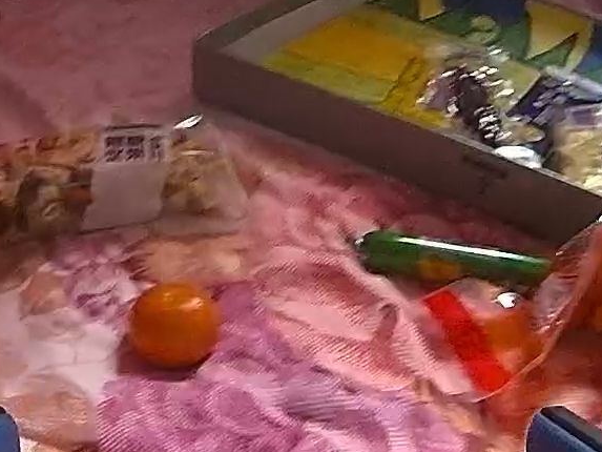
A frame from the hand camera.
Which way, right or left, should you tell someone standing in front of the camera and facing it to turn so the small round tangerine seen at 172,326 is straight ahead? Answer: right
If the image were rotated 90 degrees counterclockwise, would the small round tangerine seen at 172,326 be above or below the slim green wrapped stick seen at 448,258? Answer: below
In a Cartesian frame with y pointing up over the image, would subtracting the y of the small round tangerine seen at 172,326 from the y of the slim green wrapped stick seen at 448,258 give a negative or positive number? Answer: positive
